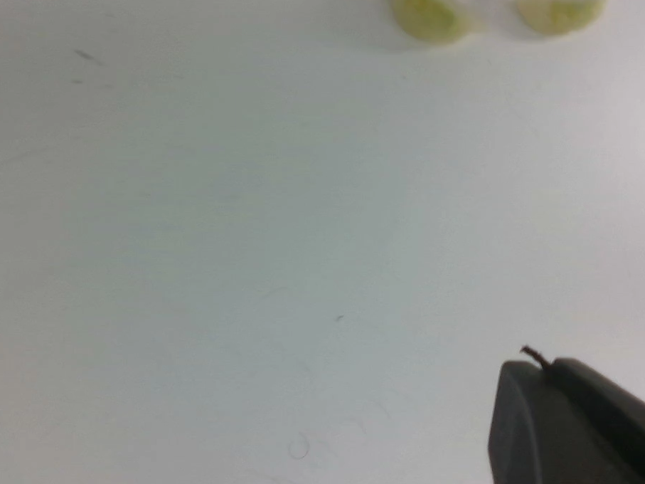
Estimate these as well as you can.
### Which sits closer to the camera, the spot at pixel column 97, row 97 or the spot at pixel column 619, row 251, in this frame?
spot at pixel column 97, row 97

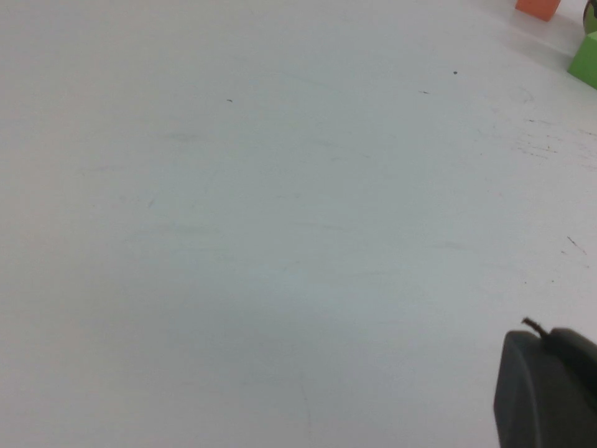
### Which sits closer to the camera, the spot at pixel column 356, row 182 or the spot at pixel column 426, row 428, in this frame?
spot at pixel column 426, row 428

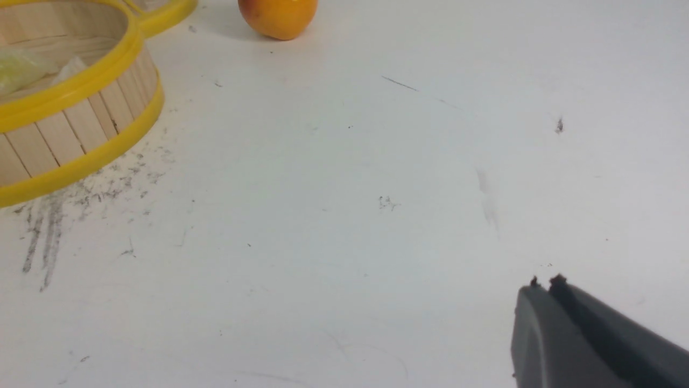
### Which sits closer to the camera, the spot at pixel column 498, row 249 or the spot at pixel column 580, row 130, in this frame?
spot at pixel column 498, row 249

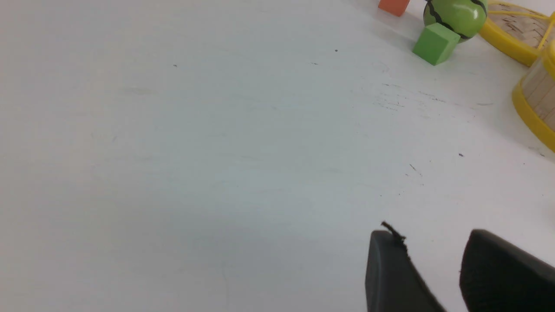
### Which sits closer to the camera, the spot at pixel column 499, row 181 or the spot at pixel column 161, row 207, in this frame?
spot at pixel column 161, row 207

